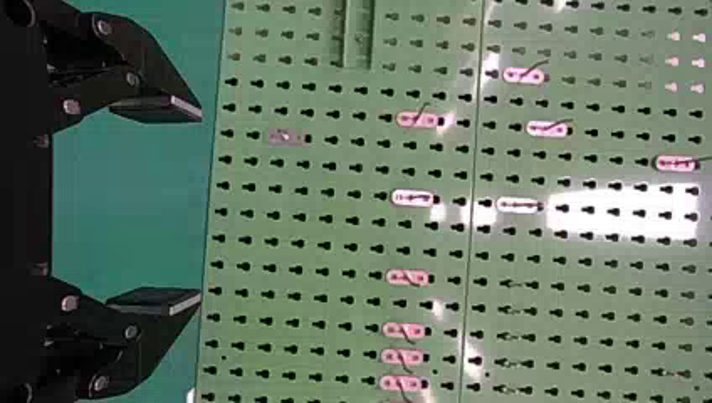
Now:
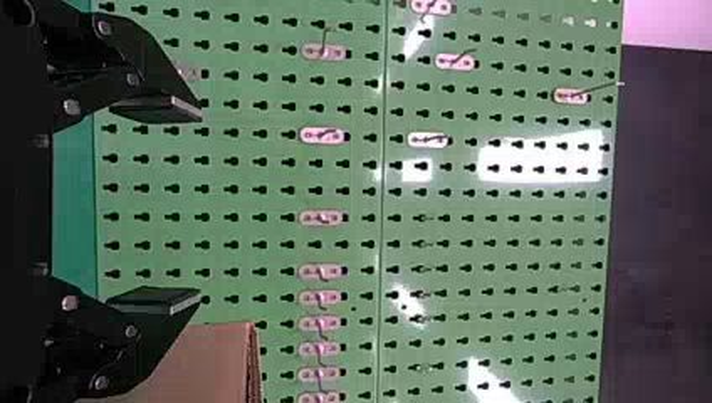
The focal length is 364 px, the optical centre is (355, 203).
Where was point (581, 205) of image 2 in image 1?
[690, 281]
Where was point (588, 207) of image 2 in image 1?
[698, 284]
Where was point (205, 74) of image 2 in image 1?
[308, 139]
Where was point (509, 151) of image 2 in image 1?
[604, 219]
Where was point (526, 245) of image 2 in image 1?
[623, 320]
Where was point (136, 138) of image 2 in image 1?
[245, 195]
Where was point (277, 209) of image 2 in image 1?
[366, 266]
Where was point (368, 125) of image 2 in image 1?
[458, 189]
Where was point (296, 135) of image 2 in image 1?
[387, 196]
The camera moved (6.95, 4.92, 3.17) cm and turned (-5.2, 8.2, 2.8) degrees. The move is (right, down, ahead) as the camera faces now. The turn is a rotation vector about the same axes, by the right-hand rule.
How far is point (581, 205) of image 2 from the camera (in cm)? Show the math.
Same point in image 1: (690, 281)
Lens distortion: small
Corrected for the turn = (690, 281) rotated by (5.2, -8.2, -2.8) degrees = (603, 227)
Disparity in x = 603 - 581 = 22 px
Pixels from centre = 603 - 355 = 248 px
Depth = (focal length · move right - pixels from centre · move ahead) / disparity = (364 · 6.95 - 248 · 3.17) / 22 = (2529.8 - 786.16) / 22 = 1743.64 / 22 = 79.3 cm
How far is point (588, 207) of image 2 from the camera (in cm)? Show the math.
Same point in image 1: (698, 284)
Lens distortion: small
Corrected for the turn = (698, 284) rotated by (5.2, -8.2, -2.8) degrees = (610, 229)
Disparity in x = 610 - 588 = 22 px
Pixels from centre = 610 - 355 = 255 px
Depth = (focal length · move right - pixels from centre · move ahead) / disparity = (364 · 6.95 - 255 · 3.17) / 22 = (2529.8 - 808.35) / 22 = 1721.45 / 22 = 78.2 cm
